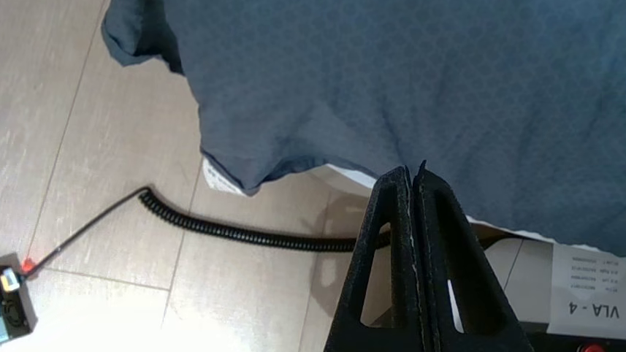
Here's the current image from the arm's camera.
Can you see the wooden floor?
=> Yes.
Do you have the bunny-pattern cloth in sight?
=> No.
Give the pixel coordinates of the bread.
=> Can't see any bread.
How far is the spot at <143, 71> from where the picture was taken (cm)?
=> 74.2
